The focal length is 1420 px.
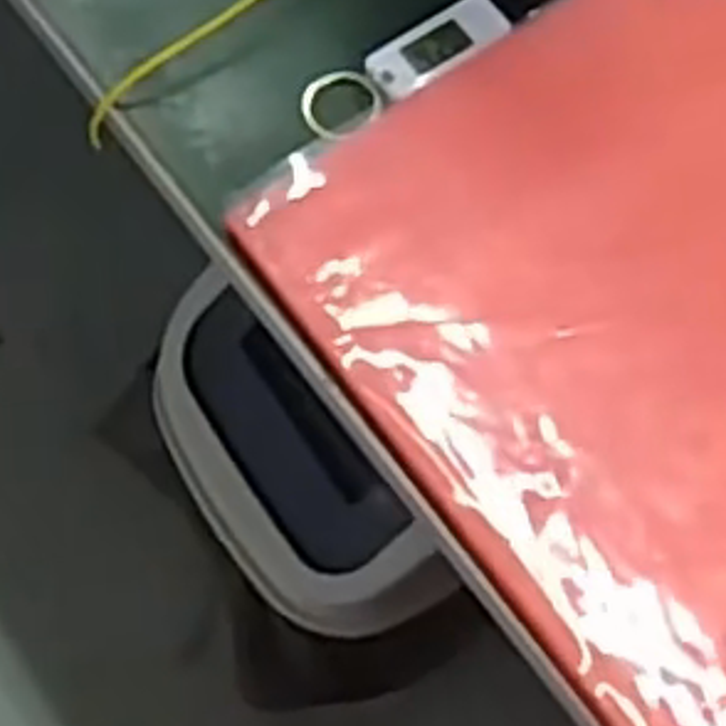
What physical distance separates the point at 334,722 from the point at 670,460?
70.0 centimetres

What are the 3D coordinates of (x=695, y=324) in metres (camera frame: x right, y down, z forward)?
(0.095, -0.011, 0.402)

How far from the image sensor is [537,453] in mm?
394

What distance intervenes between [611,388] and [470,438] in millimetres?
42

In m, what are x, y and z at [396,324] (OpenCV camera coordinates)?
(0.010, -0.011, 0.411)

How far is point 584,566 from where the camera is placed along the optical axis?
0.382 m

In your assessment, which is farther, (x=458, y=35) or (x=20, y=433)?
(x=20, y=433)

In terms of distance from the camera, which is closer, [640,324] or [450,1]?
[640,324]

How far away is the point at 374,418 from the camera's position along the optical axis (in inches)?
15.81

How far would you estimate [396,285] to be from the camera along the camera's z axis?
41.6 cm

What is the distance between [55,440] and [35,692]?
19.2 centimetres

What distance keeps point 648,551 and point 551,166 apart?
0.389 ft

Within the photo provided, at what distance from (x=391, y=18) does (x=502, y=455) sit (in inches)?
5.94

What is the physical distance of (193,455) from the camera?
33.45 inches

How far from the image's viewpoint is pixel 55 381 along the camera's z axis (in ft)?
3.840

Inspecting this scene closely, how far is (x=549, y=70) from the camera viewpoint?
43.6 cm

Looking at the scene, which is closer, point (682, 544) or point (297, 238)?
point (682, 544)

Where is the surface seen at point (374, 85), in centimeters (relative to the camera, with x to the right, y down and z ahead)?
(0.3, -8.7, 43.9)

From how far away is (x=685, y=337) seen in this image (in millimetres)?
401

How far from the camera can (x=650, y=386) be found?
1.306ft

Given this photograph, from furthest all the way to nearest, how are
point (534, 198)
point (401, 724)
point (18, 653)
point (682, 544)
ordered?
point (18, 653)
point (401, 724)
point (534, 198)
point (682, 544)

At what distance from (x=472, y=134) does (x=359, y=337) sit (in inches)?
2.98

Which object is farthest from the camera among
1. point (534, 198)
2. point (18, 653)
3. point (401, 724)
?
point (18, 653)
